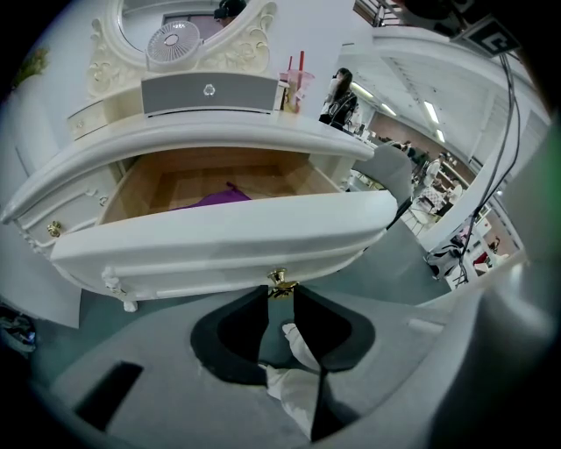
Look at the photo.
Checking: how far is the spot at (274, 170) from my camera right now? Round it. 33cm
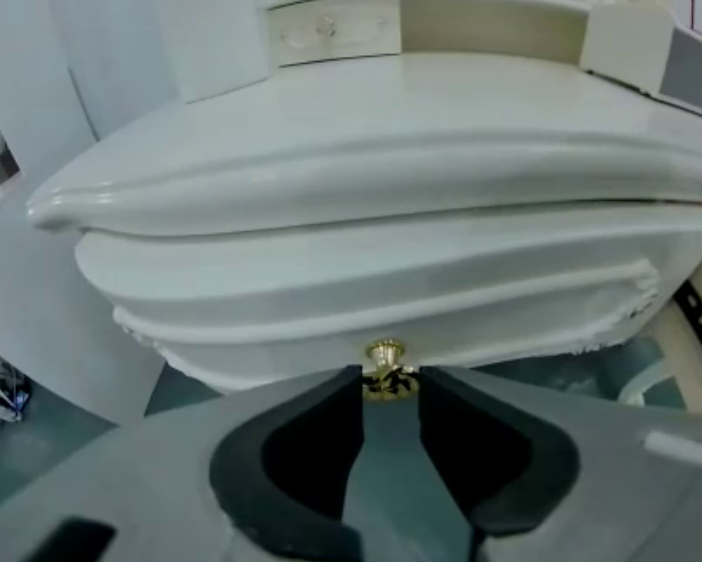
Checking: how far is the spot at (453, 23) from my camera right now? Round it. 23cm
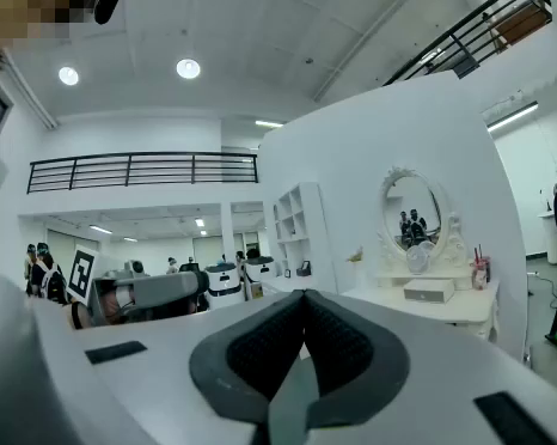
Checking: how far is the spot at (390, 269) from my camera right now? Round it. 122cm
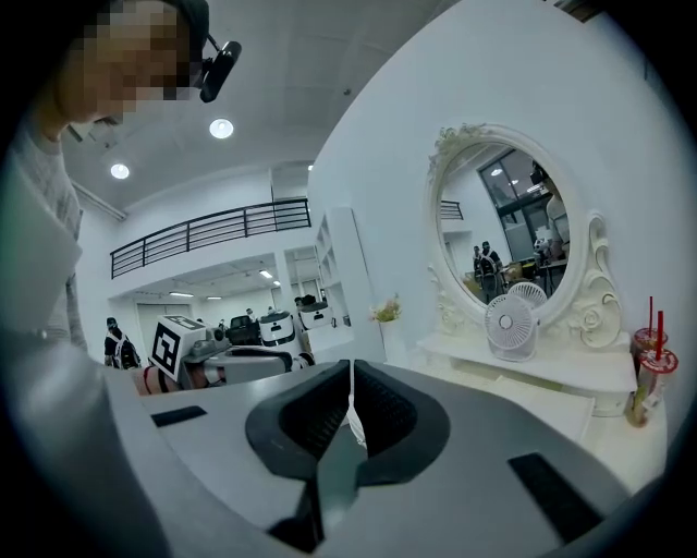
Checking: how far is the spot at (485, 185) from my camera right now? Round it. 42cm
